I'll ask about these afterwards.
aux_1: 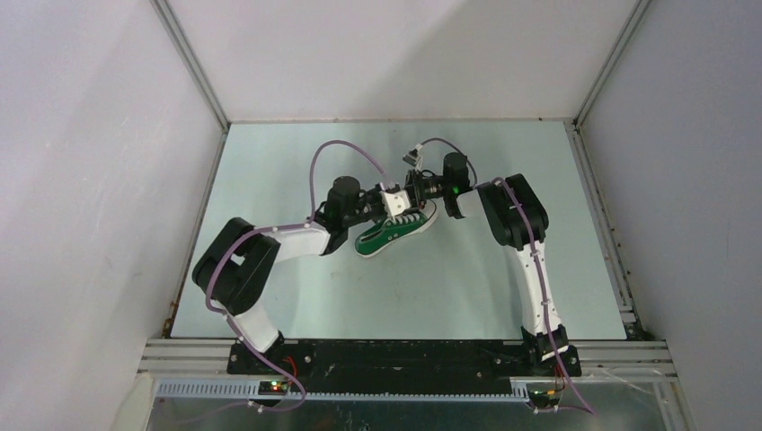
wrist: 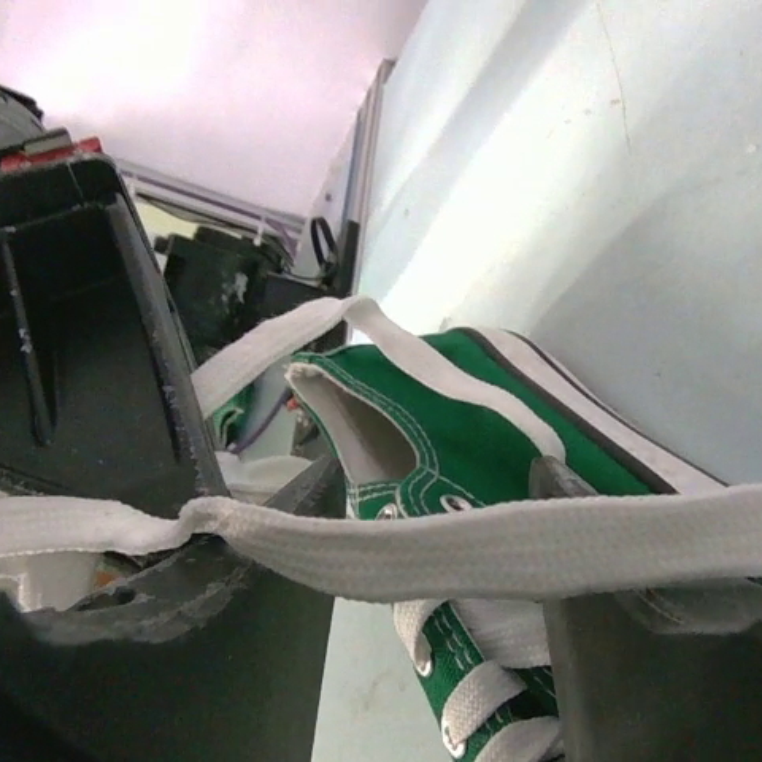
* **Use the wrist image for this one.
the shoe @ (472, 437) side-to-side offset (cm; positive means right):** 1.0
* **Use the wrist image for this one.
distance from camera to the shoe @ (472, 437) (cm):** 18.2
